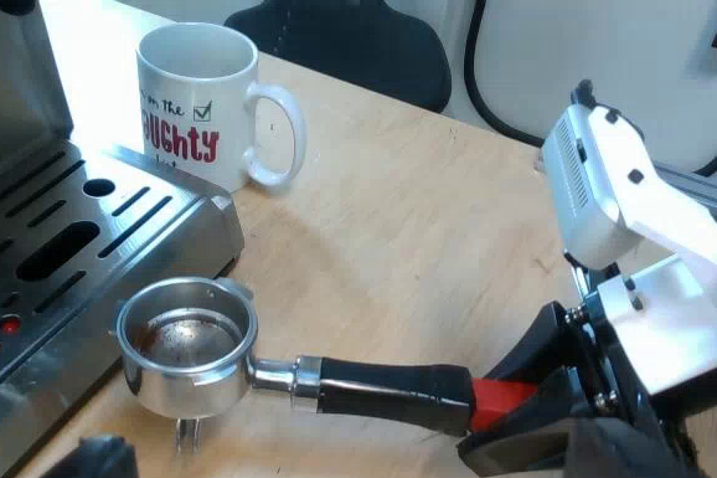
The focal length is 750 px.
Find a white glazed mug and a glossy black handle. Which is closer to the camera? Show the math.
White glazed mug: pixel (199, 106), depth: about 49.0 cm
Glossy black handle: pixel (390, 389), depth: about 33.3 cm
Depths: 33.3 < 49.0
Closer to the camera: glossy black handle
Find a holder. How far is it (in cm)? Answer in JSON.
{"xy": [187, 360], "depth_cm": 34.7}
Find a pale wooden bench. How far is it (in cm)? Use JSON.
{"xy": [419, 224], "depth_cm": 55.6}
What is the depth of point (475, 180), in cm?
60.4
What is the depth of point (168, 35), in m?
0.526
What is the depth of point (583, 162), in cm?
29.1
